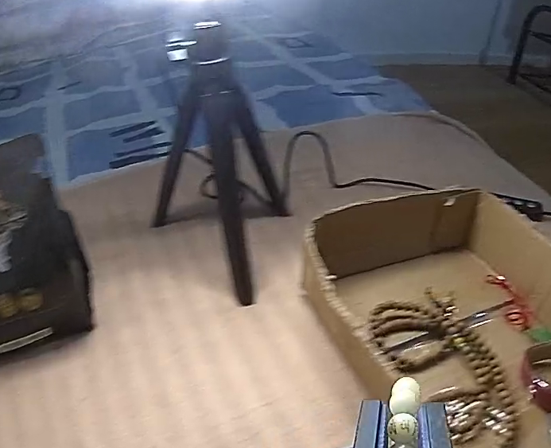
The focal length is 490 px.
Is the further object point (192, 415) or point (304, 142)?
point (304, 142)

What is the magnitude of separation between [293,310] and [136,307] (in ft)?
0.405

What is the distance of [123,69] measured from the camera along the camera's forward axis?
85.8 cm

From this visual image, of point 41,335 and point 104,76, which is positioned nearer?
point 41,335

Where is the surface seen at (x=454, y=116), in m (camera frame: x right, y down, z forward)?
(0.568, -0.365, 1.506)

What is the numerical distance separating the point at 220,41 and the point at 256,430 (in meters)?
0.255

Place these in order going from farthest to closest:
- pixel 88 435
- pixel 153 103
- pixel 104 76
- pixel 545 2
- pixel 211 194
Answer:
pixel 545 2, pixel 104 76, pixel 153 103, pixel 211 194, pixel 88 435

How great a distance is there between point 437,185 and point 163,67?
57.8 centimetres

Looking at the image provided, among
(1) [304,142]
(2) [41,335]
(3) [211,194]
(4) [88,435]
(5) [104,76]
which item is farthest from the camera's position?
(5) [104,76]

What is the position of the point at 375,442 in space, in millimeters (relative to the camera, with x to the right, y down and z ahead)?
(20, 46, 95)

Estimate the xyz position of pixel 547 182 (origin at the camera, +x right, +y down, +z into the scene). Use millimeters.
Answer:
(735, -133, 1195)

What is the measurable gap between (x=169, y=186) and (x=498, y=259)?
0.952 feet

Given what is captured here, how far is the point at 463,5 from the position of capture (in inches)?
72.01

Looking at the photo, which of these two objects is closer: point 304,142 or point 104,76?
point 304,142

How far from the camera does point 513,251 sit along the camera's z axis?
36.2cm

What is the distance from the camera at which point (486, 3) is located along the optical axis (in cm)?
185.0

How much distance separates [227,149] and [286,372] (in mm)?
160

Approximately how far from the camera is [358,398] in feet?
0.970

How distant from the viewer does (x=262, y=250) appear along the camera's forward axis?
42.1cm

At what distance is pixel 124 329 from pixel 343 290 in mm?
169

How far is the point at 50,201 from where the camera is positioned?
0.297 m

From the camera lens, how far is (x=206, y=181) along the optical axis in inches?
19.55

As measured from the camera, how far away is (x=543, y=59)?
2.104 meters
